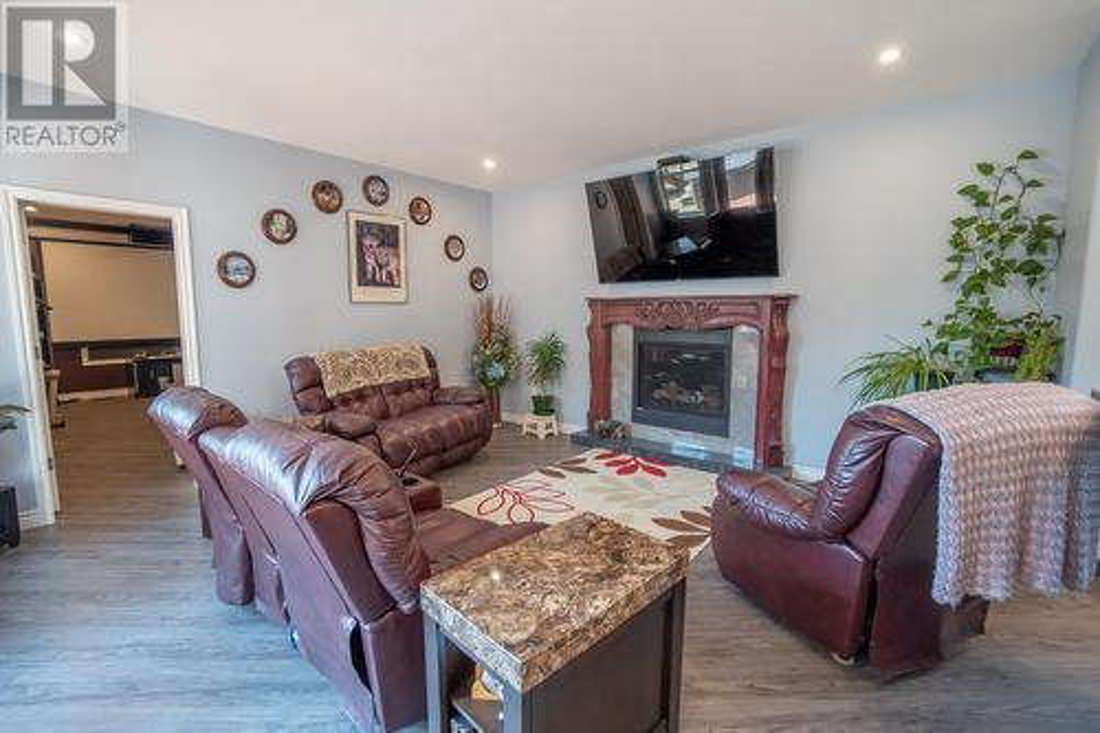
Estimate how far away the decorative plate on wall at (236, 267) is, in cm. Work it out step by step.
Edges: (216, 269), (256, 269)
Physical size ≈ 32.0 cm
Apparent size = 256 - 216 = 40 px
Focal length ≈ 500 px
Depth = focal length × physical size / apparent size = 500 × 32.0 / 40 = 400.0 cm
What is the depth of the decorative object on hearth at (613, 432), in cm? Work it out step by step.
Edges: (592, 427), (630, 433)
Physical size ≈ 37.3 cm
Apparent size = √((630 - 592)² + (433 - 427)²) = 38 px
Depth = focal length × physical size / apparent size = 500 × 37.3 / 38 = 490.8 cm
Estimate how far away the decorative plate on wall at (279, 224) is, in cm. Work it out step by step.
Edges: (260, 226), (297, 226)
Physical size ≈ 30.7 cm
Apparent size = 297 - 260 = 37 px
Depth = focal length × physical size / apparent size = 500 × 30.7 / 37 = 414.9 cm
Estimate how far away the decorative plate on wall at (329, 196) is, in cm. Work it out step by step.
Edges: (327, 180), (327, 214)
Physical size ≈ 29.9 cm
Apparent size = 214 - 180 = 34 px
Depth = focal length × physical size / apparent size = 500 × 29.9 / 34 = 439.7 cm
